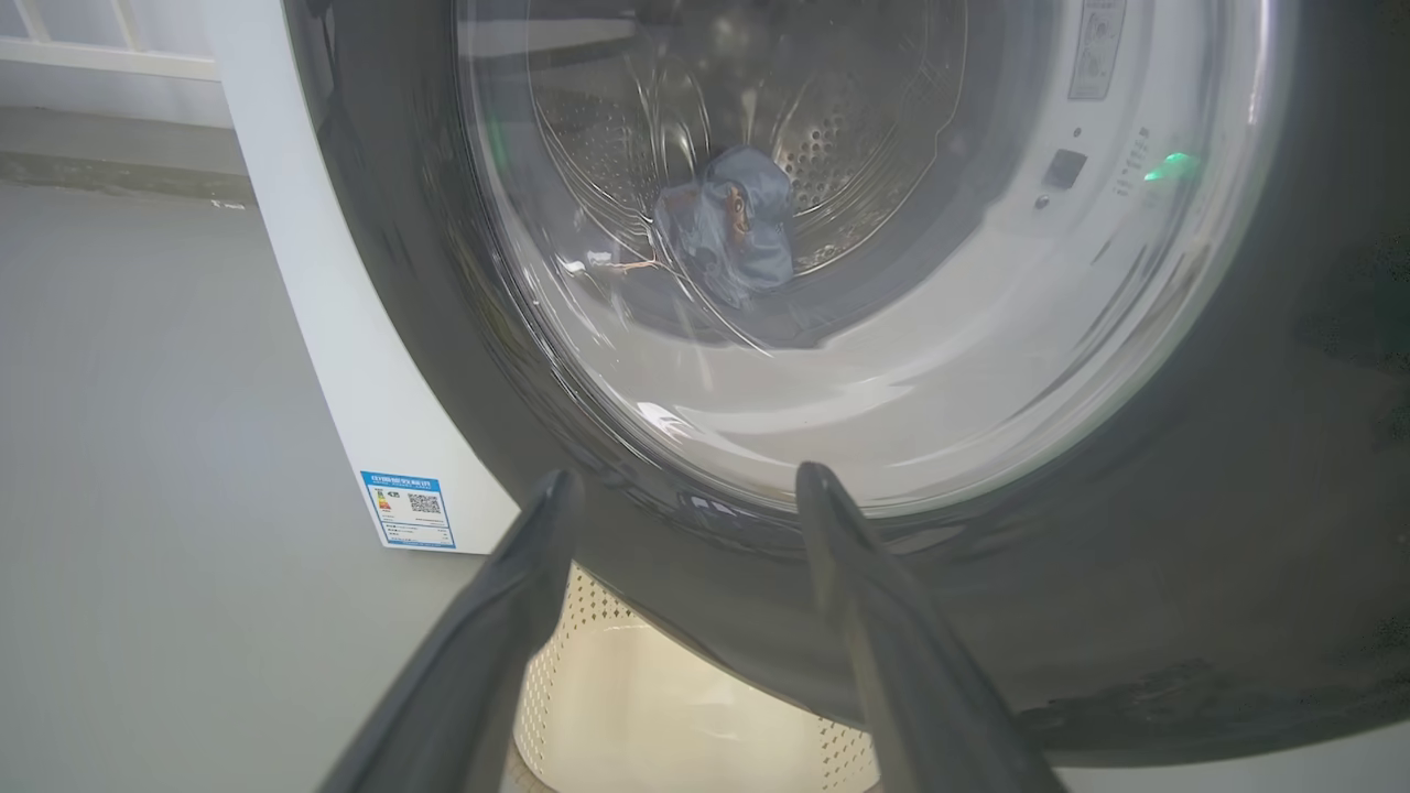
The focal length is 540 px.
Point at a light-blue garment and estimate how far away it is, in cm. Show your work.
Position in the image: (731, 254)
Edges: (702, 173), (773, 288)
Span in the image = sqrt((773 - 702)^2 + (288 - 173)^2) = 135 px
Physical span ≈ 10.2 cm
Distance = focal length * physical span / span in the image = 540 * 10.2 / 135 = 40.8 cm
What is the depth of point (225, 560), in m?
0.50
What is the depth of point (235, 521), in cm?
53.0
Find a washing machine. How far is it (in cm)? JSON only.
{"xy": [1006, 174], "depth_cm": 33.1}
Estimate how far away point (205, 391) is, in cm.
64.0
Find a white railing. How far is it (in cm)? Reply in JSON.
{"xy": [129, 58], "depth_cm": 82.5}
